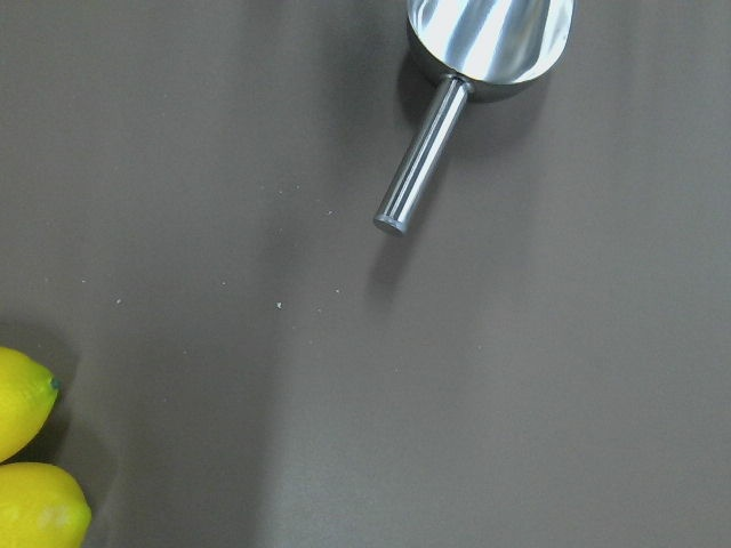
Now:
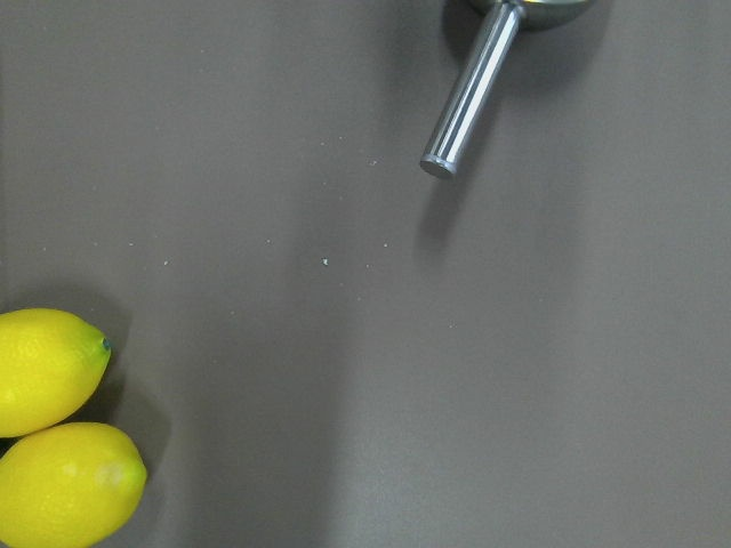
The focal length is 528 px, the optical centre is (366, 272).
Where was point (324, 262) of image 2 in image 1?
[278, 305]
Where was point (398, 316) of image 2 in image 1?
[346, 359]
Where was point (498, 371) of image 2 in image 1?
[439, 413]
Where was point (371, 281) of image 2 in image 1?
[323, 325]
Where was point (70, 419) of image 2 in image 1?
[15, 458]
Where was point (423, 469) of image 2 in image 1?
[365, 507]
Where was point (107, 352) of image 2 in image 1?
[55, 391]
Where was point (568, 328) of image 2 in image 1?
[503, 374]
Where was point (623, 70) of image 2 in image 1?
[557, 140]
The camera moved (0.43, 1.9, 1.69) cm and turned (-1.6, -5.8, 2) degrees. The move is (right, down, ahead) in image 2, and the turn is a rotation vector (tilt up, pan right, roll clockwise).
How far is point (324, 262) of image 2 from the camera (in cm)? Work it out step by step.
In image 1: (278, 305)
Lens distortion: small
Without the rotation = (278, 305) rotated by (1.6, 5.8, -2) degrees = (333, 292)
Shift in y = 292 - 262 = 30 px
Pixels from centre = 292 - 272 = 20 px
Depth = (focal length * move down - pixels from centre * move ahead) / shift = (528 * 1.9 - 20 * 1.69) / 30 = (1003.2 - 33.8) / 30 = 969.4 / 30 = 32.3 cm
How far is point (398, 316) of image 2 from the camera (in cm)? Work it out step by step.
In image 1: (346, 359)
Lens distortion: small
Without the rotation = (346, 359) rotated by (1.6, 5.8, -2) degrees = (402, 344)
Shift in y = 344 - 316 = 28 px
Pixels from centre = 344 - 272 = 72 px
Depth = (focal length * move down - pixels from centre * move ahead) / shift = (528 * 1.9 - 72 * 1.69) / 28 = (1003.2 - 121.68) / 28 = 881.52 / 28 = 31.5 cm
